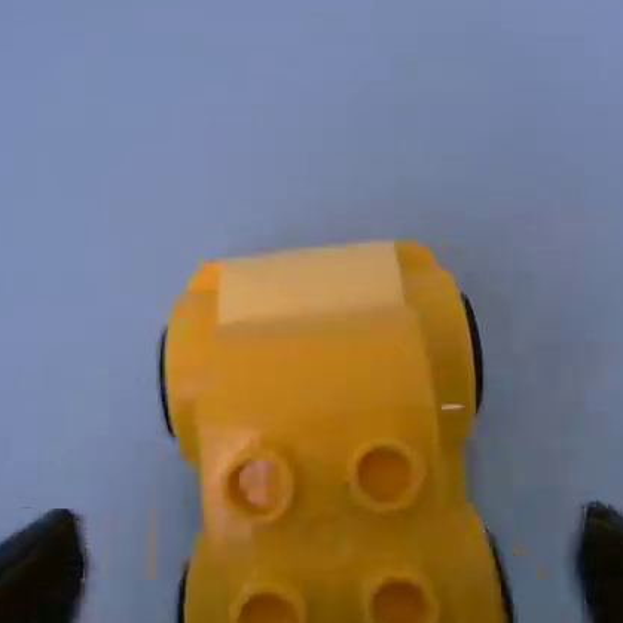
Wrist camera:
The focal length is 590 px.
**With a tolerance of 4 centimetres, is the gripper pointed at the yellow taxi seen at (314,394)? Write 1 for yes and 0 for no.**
1

